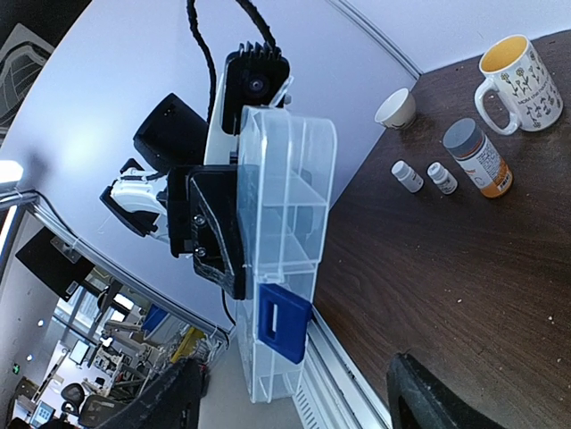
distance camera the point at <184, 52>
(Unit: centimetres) 70.7 cm
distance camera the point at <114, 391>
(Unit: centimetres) 295.1 cm
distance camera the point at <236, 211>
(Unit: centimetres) 15.3 cm
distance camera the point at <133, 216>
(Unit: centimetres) 48.3 cm
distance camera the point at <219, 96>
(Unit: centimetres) 16.5 cm
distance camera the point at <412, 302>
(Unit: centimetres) 38.2 cm
